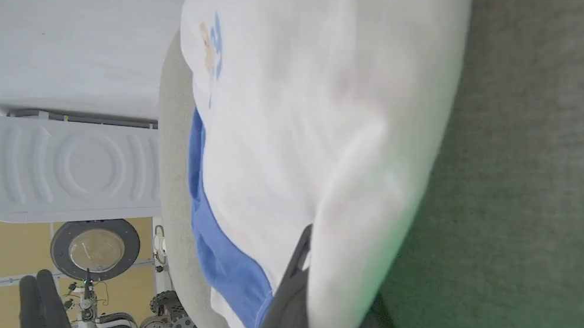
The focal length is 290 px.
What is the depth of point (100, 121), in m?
1.178
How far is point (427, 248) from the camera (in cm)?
11.1
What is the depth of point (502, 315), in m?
0.091
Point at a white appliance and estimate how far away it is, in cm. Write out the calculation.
Pixel: (71, 166)
Edges: (70, 121), (70, 220)
Size in the image = 220 - 121 = 99 px
Physical size: about 38.0 cm
Distance from the camera = focal length * physical size / size in the image = 290 * 38.0 / 99 = 111.3 cm
